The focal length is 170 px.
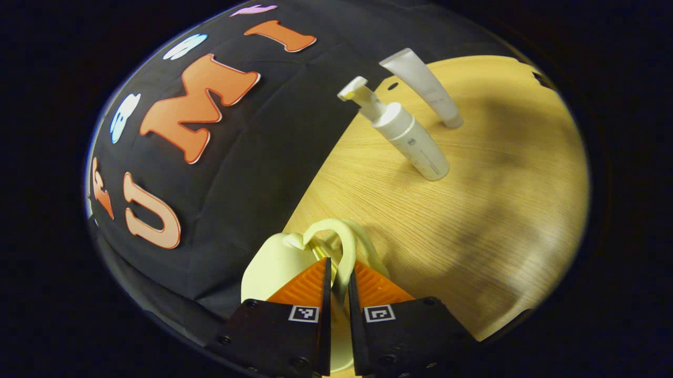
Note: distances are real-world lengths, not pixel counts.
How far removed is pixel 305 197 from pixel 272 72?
575 mm

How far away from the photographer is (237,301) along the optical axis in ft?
1.940

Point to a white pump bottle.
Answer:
(405, 137)

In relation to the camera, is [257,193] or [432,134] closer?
[432,134]

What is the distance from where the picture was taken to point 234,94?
1.329 feet

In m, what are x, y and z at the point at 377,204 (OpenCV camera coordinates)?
(0.086, 0.029, 0.340)

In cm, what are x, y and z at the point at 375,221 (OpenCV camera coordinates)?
(7.8, 6.6, 31.8)

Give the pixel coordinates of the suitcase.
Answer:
[273,265]

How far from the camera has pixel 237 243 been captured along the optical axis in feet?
1.951

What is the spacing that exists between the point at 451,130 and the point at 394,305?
34.4cm

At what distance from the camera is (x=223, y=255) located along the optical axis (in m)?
0.575

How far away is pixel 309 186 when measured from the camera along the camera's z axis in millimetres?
673

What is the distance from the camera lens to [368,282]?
0.323 ft

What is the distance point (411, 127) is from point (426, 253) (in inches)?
7.69

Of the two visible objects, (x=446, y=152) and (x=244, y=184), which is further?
(x=244, y=184)

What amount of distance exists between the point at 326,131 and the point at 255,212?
0.459m

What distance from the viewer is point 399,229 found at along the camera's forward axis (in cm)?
26.4

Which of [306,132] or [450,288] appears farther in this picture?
[306,132]

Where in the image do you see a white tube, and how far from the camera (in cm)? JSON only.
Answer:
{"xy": [423, 86], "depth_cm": 18.2}

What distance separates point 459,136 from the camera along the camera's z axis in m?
0.236
